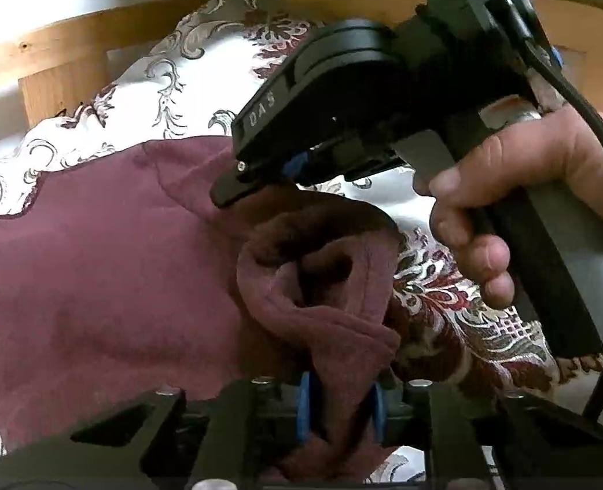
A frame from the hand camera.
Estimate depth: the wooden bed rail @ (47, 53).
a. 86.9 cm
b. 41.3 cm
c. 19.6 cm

b. 41.3 cm

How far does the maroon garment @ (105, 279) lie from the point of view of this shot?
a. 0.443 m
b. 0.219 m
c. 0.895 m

b. 0.219 m

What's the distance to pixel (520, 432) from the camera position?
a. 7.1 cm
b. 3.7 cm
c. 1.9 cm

a. 7.1 cm

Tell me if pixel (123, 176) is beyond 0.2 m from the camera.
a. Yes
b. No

a. Yes

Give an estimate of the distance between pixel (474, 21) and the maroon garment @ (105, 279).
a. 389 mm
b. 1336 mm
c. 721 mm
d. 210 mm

d. 210 mm

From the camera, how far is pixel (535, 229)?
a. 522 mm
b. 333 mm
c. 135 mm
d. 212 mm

c. 135 mm

